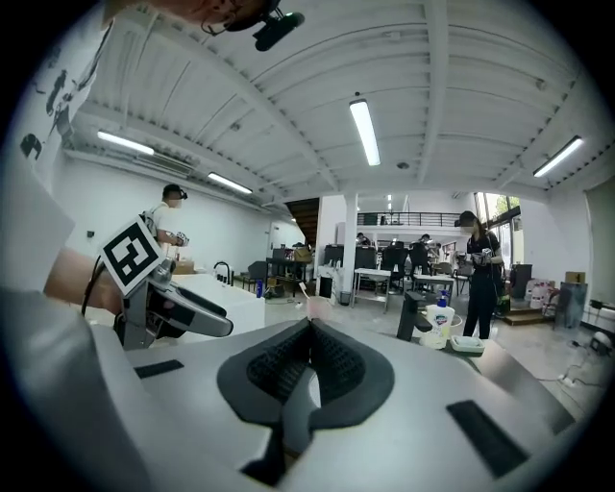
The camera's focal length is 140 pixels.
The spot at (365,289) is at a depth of 3.53 m.
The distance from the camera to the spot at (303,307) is 2.99 m.
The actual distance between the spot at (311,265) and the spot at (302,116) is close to 3.75 m.
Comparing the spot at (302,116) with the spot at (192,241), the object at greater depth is the spot at (192,241).
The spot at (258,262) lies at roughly 3.38 m from the camera.
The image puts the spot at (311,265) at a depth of 4.50 m.
